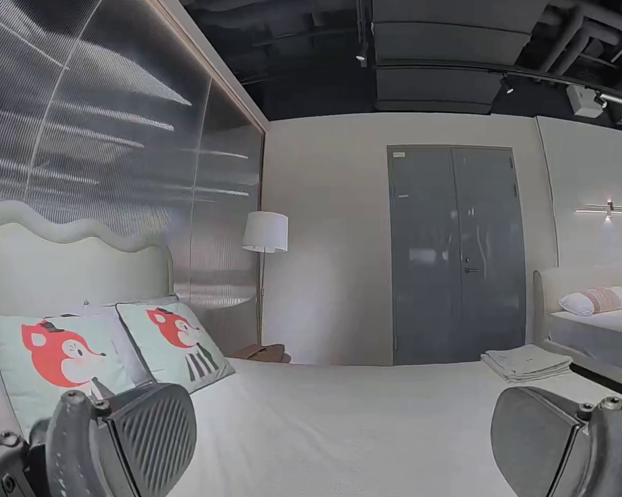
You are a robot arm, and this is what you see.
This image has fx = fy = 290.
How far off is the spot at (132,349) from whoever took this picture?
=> 0.94 metres
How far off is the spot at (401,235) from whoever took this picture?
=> 2.84 metres
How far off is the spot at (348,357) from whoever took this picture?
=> 2.81 metres
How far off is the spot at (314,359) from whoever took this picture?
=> 2.87 metres
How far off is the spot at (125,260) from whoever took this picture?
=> 1.27 metres
